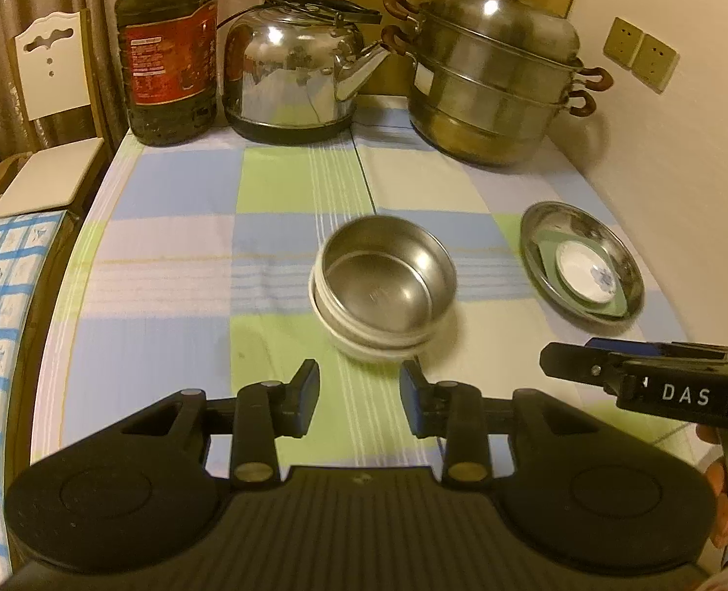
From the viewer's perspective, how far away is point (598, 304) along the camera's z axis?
1.311 feet

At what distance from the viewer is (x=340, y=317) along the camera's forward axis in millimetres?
265

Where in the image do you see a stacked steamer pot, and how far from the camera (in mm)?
[498, 81], 428 mm

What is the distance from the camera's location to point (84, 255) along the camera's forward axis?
34.3 centimetres

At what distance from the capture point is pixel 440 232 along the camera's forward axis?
0.451m

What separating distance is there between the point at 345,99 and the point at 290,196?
0.589 ft

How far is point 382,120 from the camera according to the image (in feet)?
1.961

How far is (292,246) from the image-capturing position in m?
0.405

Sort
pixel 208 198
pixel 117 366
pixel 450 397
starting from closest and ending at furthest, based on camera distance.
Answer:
pixel 450 397, pixel 117 366, pixel 208 198

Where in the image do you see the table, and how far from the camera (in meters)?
[175, 243], 0.379 meters

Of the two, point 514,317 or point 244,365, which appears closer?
point 244,365

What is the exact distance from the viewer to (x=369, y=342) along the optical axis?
10.56 inches

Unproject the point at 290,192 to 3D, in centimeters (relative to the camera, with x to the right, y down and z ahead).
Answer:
(-9.6, -13.4, 45.7)

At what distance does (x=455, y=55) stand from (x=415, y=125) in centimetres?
15.7

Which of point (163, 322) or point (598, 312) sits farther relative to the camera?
point (598, 312)

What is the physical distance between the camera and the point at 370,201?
46.7cm

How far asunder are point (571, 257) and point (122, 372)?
552 millimetres

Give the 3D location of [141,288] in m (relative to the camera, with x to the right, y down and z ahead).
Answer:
(-0.236, -0.006, 0.338)

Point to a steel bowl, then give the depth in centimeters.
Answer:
[387,282], 33.5 centimeters

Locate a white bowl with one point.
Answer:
(363,351)

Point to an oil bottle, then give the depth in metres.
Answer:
(167, 56), 0.360 metres

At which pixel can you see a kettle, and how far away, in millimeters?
(292, 79), 445 millimeters

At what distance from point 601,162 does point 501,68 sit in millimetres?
321
